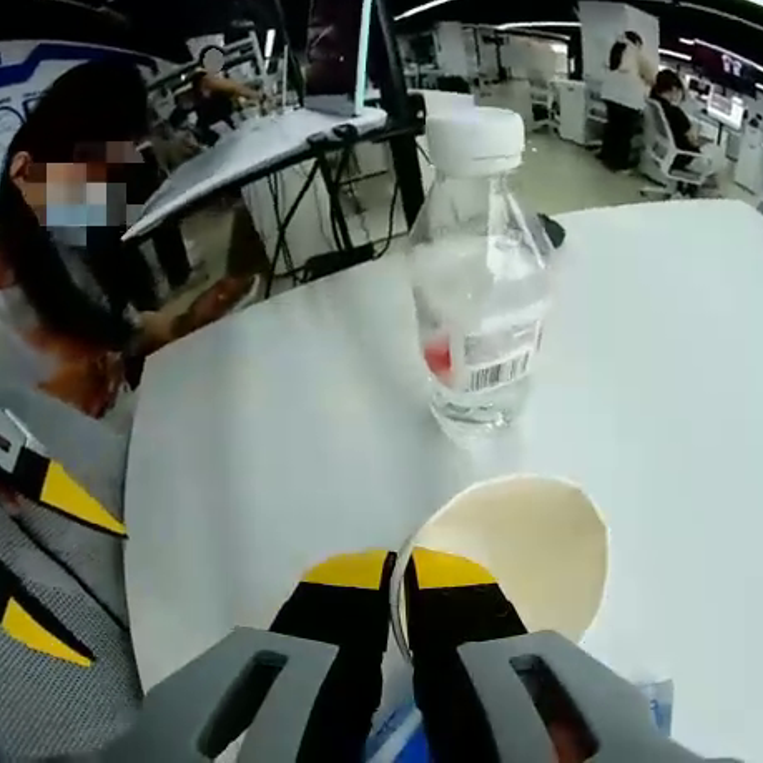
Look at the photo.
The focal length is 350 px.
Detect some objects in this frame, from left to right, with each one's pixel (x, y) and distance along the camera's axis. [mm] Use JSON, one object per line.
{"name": "white desk", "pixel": [263, 143], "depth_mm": 278}
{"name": "clear plastic bottle", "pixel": [479, 261], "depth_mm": 109}

